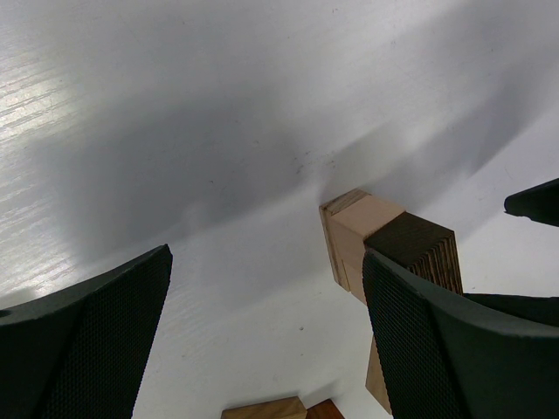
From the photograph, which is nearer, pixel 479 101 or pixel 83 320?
pixel 83 320

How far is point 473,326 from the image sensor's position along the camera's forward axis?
0.067 m

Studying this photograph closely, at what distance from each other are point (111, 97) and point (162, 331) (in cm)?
12.1

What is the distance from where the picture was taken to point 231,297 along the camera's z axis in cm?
19.8

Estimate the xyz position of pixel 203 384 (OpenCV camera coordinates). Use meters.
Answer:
(-0.046, 0.107, 0.209)

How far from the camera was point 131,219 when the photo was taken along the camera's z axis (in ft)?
0.524

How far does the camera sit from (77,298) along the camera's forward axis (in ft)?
0.289

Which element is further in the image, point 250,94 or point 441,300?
point 250,94

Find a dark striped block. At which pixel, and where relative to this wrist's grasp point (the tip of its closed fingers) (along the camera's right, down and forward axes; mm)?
(424, 249), offset (70, -1, 0)

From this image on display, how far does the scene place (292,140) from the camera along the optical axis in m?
0.184

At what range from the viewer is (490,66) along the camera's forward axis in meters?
0.234

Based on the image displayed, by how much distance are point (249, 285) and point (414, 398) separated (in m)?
0.123

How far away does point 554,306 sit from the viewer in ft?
0.450

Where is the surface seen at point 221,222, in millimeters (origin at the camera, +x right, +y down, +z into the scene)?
(-30, 6, 181)

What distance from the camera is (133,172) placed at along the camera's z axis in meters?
0.154

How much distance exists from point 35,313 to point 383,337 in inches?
4.01

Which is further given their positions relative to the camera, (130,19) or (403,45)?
(403,45)

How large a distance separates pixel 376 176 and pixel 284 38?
0.102 m
